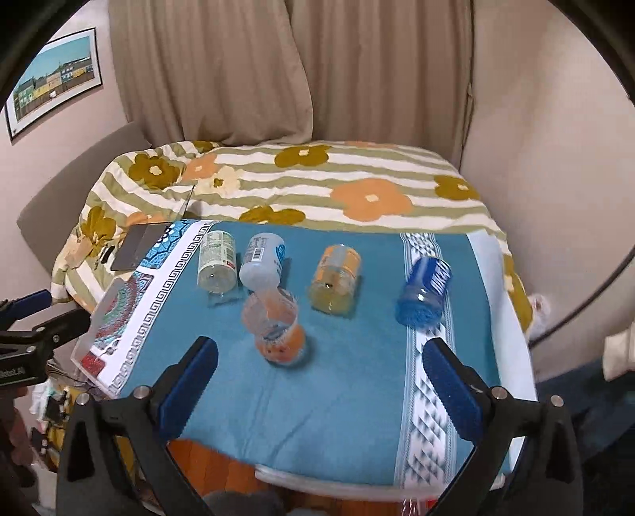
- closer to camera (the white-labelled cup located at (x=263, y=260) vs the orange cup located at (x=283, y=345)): The orange cup.
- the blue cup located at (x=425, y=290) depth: 28.3 centimetres.
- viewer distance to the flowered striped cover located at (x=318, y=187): 90.1 centimetres.
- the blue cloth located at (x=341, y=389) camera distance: 26.7 centimetres.
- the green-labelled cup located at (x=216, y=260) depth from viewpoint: 33.6 centimetres.
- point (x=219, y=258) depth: 34.0 centimetres.
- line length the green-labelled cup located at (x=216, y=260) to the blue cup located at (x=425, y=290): 28.8 centimetres.
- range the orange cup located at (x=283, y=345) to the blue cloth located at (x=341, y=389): 9.1 centimetres.
